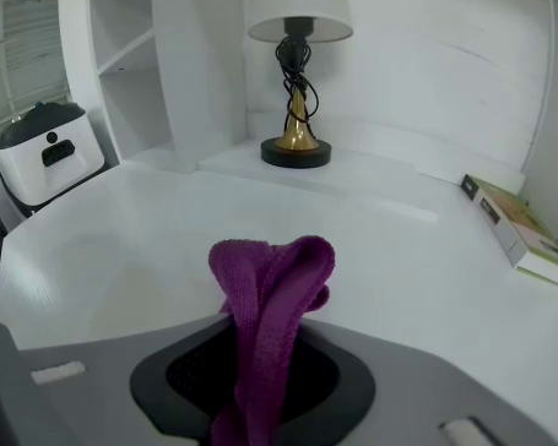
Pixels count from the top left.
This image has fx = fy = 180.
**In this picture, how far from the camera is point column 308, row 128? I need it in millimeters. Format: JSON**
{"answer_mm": 314}

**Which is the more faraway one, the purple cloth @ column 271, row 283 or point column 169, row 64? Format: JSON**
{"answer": "point column 169, row 64"}

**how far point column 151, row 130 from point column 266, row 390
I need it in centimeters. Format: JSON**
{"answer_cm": 62.8}

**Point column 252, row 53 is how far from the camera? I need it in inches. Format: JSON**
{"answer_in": 13.7}

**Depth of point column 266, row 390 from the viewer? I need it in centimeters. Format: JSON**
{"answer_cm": 6.8}

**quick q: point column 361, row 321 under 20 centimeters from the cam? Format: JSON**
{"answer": true}

